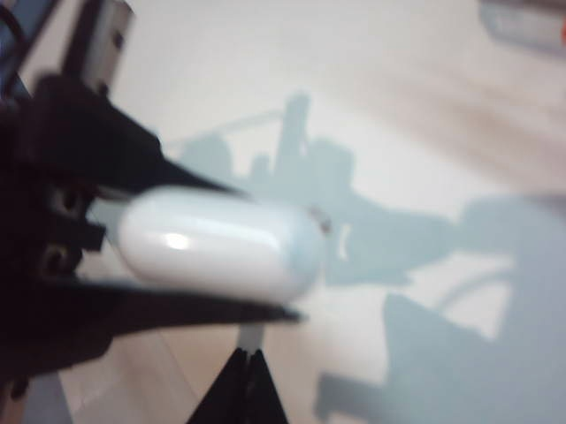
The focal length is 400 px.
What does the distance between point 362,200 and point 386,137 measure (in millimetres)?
37

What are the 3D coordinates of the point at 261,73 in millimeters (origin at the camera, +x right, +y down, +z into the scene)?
(-20, -101, 297)

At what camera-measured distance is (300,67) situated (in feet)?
0.904

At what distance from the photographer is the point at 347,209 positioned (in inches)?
8.84

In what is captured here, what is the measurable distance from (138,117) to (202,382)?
0.250 meters

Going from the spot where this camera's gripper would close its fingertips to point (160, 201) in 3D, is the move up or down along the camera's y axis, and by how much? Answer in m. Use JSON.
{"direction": "up", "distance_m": 0.039}

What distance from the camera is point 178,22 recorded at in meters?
0.387

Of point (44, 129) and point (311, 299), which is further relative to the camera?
point (311, 299)

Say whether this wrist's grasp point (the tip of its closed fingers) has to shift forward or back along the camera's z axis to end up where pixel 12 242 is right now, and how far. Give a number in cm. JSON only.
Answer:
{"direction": "forward", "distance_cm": 2.4}

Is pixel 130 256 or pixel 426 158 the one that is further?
pixel 426 158

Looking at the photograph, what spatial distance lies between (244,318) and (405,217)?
4.90 inches

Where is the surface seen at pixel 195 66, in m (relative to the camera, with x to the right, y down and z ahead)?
(-0.080, -0.125, 0.349)

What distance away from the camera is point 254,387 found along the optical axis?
0.084 meters

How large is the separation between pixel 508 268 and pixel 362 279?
0.067 m

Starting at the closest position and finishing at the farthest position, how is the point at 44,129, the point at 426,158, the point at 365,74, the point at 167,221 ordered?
1. the point at 167,221
2. the point at 44,129
3. the point at 426,158
4. the point at 365,74

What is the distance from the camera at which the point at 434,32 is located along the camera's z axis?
222mm

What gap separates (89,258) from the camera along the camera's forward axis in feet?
1.199

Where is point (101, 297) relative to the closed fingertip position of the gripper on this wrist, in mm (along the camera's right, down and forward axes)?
(-41, -14, 12)

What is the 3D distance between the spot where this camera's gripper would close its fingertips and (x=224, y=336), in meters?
0.167

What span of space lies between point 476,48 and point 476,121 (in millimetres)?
41

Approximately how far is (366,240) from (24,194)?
0.153m

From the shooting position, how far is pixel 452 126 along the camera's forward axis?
0.663ft

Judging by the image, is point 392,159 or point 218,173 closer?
point 392,159

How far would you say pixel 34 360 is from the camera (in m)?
0.111

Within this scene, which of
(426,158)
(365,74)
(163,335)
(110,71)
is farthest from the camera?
(163,335)

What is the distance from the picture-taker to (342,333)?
0.207m

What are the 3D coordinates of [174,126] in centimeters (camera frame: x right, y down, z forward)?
(-9.7, -7.2, 34.4)
